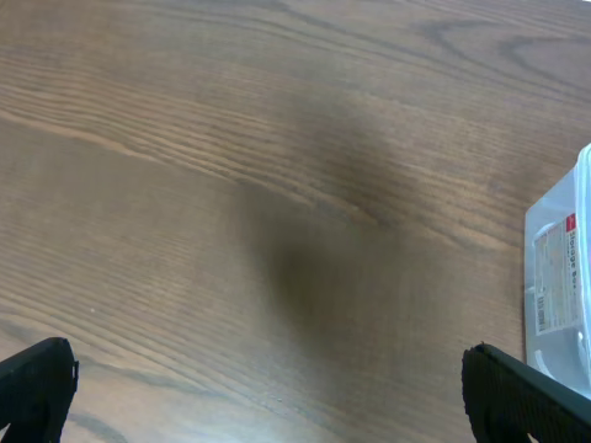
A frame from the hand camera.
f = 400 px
1. I want the depth gap: how far behind the spot at (578, 323) is the spot at (81, 225)? (in centimeters)
10.2
2. what depth is the spot at (110, 241) at
(in centimeters)
36.0
3. Is the spot at (548, 362) nearer the camera than the spot at (314, 94), or is it the reverse?
spot at (548, 362)
4. Find the distance between the spot at (440, 69) and the camera. (in centimeters)
44.9
